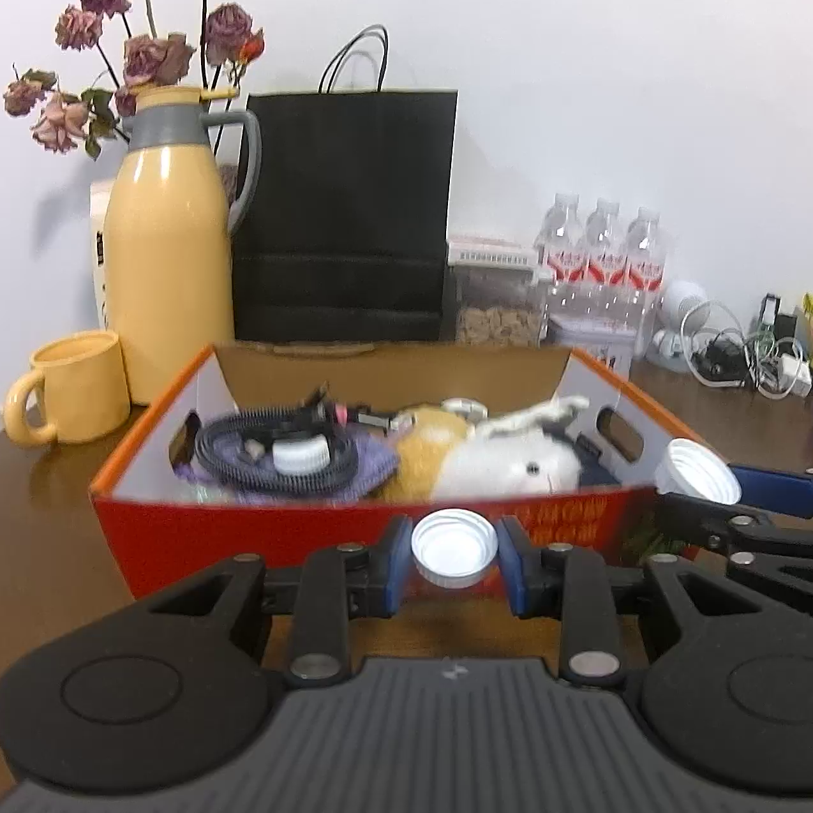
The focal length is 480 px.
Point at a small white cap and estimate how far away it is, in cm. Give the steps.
Location: (455, 549)
Endpoints: (454, 508), (454, 589)
Apparent size = 589 − 508 = 81 px
True size ≈ 2.4 cm
Distance = focal length × true size / apparent size = 480 × 2.4 / 81 = 14.2 cm
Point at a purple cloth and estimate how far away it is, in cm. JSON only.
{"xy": [371, 469], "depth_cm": 24.0}
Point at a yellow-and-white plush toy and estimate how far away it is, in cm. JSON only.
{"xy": [492, 459], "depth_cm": 24.5}
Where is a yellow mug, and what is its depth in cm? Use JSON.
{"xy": [77, 389], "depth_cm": 30.9}
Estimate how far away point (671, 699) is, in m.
0.05
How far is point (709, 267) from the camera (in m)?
0.67
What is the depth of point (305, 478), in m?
0.22
